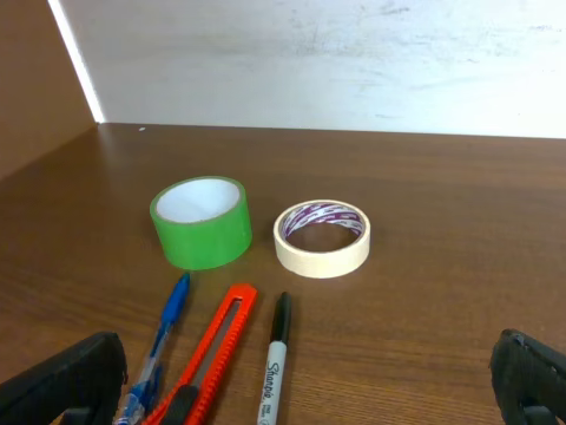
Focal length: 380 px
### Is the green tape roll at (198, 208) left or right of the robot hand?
left

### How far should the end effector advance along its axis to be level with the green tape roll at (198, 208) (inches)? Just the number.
11.2

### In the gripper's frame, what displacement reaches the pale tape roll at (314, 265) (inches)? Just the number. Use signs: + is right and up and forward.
(0.1, -4.4, 8.1)

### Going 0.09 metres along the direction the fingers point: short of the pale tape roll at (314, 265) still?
yes

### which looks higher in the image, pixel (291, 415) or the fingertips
the fingertips

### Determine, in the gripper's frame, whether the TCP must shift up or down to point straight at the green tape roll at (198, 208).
down

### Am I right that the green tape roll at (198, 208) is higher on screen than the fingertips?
yes

